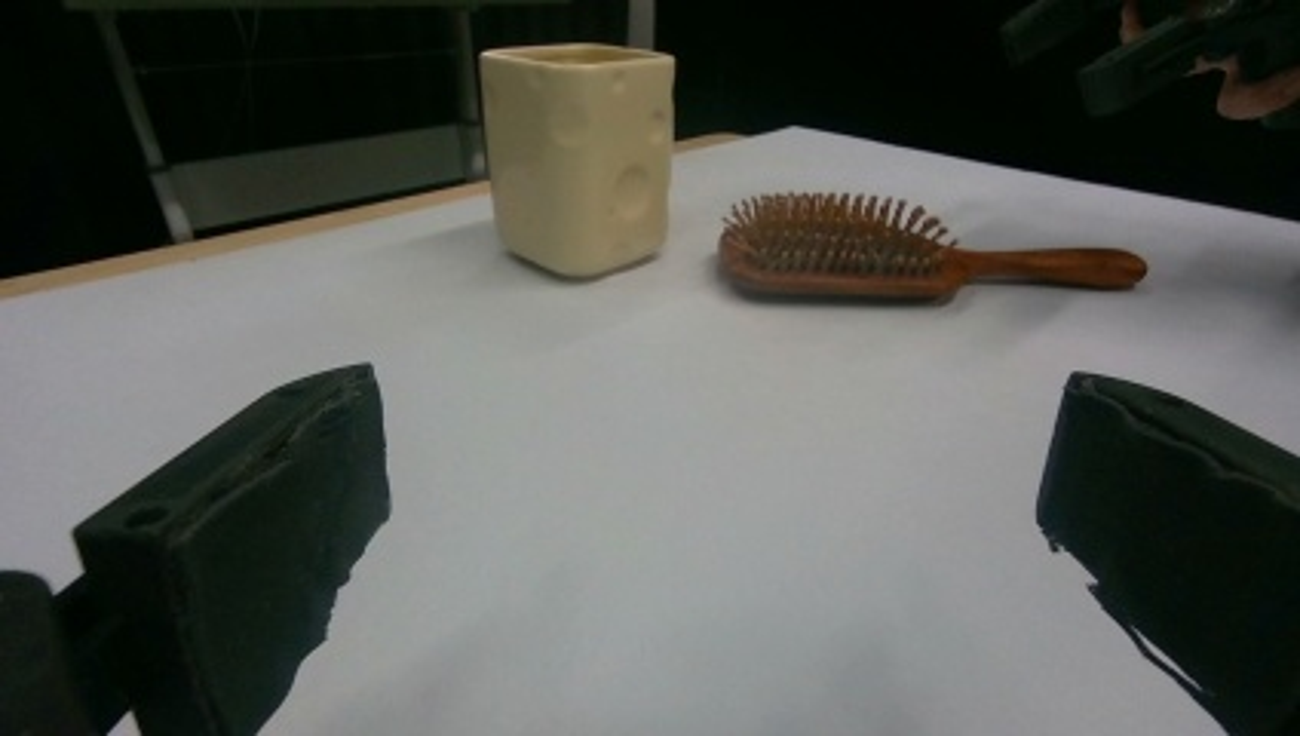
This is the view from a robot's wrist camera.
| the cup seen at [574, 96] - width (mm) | 99 |
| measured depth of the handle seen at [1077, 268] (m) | 0.367 |
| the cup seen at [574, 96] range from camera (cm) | 31.4 |
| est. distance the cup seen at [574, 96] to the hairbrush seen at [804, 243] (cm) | 13.9 |
